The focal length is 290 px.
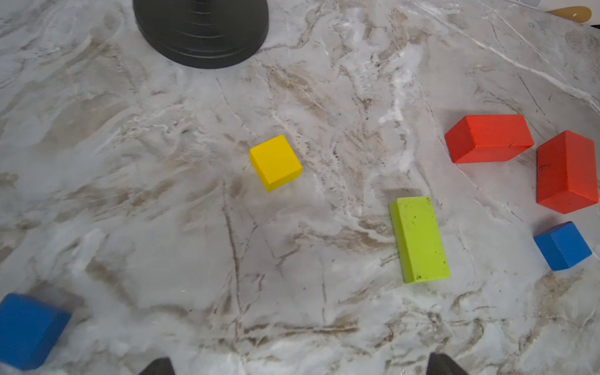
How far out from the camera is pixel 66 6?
25.9 centimetres

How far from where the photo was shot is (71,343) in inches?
6.78

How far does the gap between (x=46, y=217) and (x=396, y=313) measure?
24.8cm

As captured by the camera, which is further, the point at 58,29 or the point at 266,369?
the point at 58,29

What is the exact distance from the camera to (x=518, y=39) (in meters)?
0.347

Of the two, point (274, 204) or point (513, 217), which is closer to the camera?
point (274, 204)

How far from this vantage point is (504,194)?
10.47 inches

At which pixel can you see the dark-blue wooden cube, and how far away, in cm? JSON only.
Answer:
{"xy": [20, 331], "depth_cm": 15.8}

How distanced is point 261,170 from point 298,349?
4.71 inches

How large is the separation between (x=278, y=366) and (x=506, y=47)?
0.388 metres

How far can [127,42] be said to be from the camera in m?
0.256

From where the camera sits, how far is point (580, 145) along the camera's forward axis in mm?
263

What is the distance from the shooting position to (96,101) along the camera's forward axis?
0.760 feet

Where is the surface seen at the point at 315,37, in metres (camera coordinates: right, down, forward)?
(0.016, -0.134, 0.294)

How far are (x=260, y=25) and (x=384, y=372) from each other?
27.9cm

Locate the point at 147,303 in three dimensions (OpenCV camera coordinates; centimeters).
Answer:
(-9.8, 7.0, 18.6)

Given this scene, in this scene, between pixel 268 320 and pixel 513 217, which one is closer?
pixel 268 320

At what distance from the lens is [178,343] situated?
0.180m
